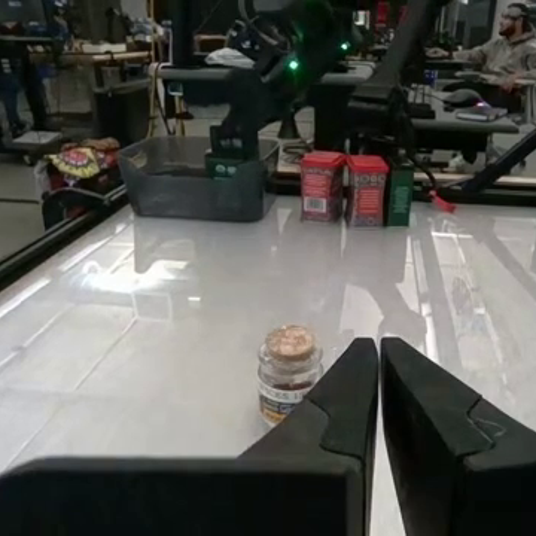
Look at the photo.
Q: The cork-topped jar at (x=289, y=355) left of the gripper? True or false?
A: True
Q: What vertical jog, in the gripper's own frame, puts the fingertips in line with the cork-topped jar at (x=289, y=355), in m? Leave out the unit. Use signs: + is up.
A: -0.084
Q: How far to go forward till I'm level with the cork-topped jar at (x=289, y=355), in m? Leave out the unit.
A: 0.149
